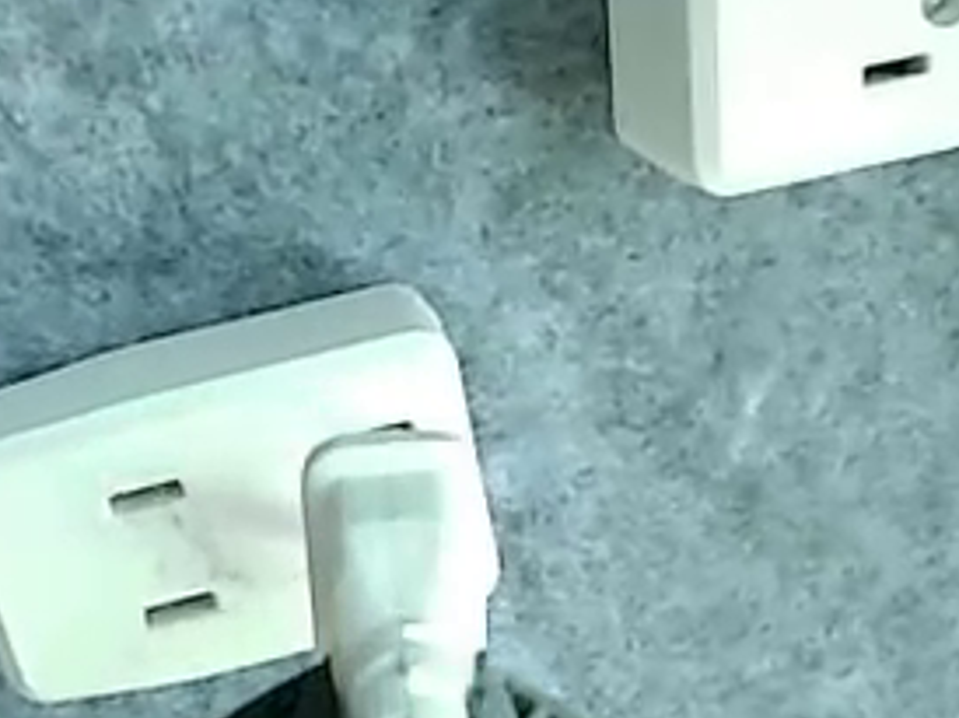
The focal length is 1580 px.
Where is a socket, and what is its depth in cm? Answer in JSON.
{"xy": [127, 534], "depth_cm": 14.7}
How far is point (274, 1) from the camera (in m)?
0.15
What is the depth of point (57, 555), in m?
0.15
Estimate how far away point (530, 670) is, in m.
0.19
